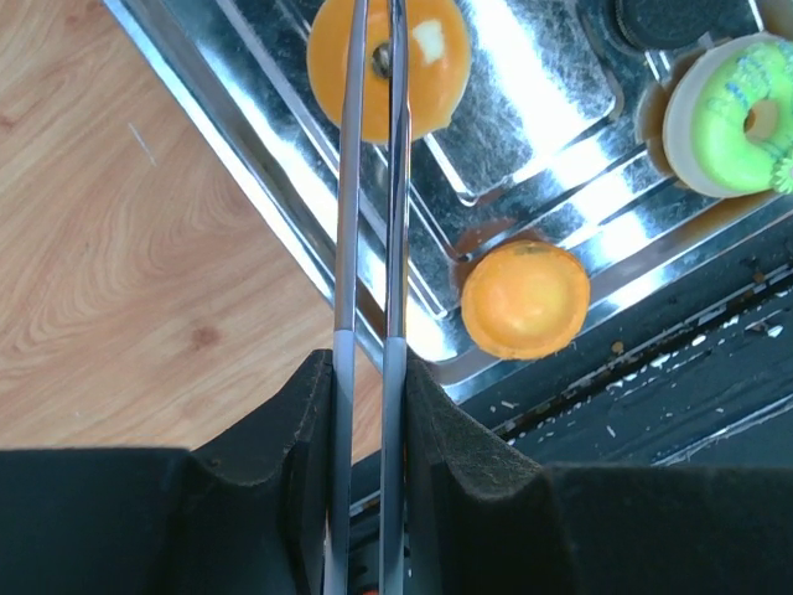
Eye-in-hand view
Question: Which of the green donut or the orange pastry would a right-to-left scan of the image pass over first?
(A) the orange pastry
(B) the green donut
Answer: B

Question: To make the centring error on the orange pastry worse, should the camera be rotated right or left?
(A) left
(B) right
Answer: A

Question: From the camera's view, is it untrue that the green donut is not to the right of the orange tart?
(A) no
(B) yes
Answer: B

